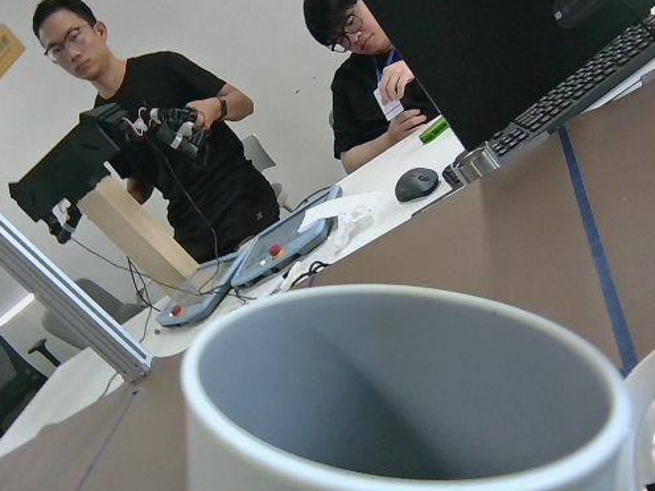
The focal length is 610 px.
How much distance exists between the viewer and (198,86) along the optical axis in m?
1.98

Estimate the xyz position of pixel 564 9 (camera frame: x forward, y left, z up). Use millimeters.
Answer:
(730, -285, 284)

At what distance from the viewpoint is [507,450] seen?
0.14m

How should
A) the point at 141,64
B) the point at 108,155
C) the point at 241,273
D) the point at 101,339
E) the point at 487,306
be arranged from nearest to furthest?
the point at 487,306
the point at 101,339
the point at 241,273
the point at 108,155
the point at 141,64

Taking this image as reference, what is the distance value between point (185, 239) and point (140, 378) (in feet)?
3.12

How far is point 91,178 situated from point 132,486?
1072 mm

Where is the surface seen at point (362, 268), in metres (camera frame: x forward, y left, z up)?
(0.812, -0.046, -0.031)

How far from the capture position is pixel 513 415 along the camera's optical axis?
0.466 feet

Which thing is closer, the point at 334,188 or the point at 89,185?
the point at 334,188

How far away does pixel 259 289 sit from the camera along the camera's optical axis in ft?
4.44

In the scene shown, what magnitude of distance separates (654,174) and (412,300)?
489 millimetres

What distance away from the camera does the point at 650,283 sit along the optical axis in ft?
1.47

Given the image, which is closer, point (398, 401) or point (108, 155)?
point (398, 401)

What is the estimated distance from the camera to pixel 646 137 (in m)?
0.59

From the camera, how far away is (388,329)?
0.486ft

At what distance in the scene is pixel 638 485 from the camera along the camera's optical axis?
33.6 centimetres

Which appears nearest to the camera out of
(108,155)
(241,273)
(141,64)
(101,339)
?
(101,339)

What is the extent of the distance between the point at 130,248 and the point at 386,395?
5.587 ft

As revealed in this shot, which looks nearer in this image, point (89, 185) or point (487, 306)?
point (487, 306)

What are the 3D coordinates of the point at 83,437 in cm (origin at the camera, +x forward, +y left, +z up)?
(107.2, 42.6, -33.6)

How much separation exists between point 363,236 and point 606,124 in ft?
1.91

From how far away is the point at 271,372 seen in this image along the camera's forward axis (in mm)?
139
